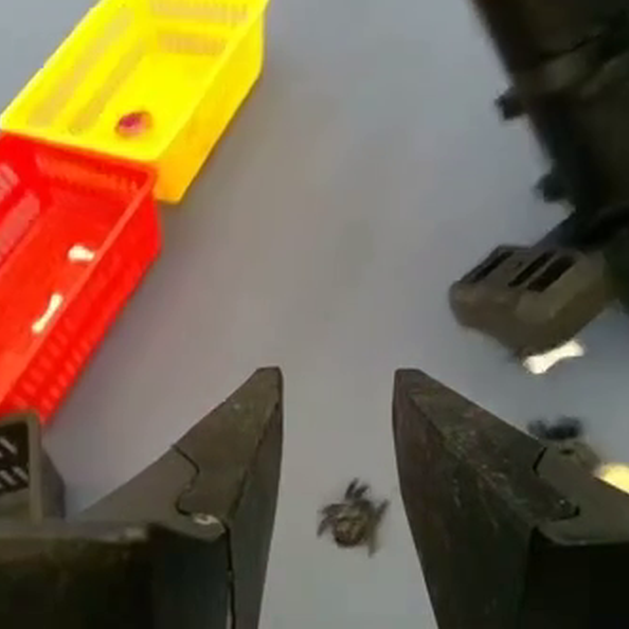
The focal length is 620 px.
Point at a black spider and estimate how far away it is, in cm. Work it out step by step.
Location: (355, 518)
Edges: (340, 546), (362, 482)
Span in pixels = sqrt((362 - 340)^2 + (546 - 482)^2) = 68 px
Real span ≈ 2.9 cm
Distance from the camera = focal length * real span / span in pixels = 620 * 2.9 / 68 = 26.4 cm
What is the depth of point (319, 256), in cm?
34.1
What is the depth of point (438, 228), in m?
0.337
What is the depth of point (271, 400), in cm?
8.9
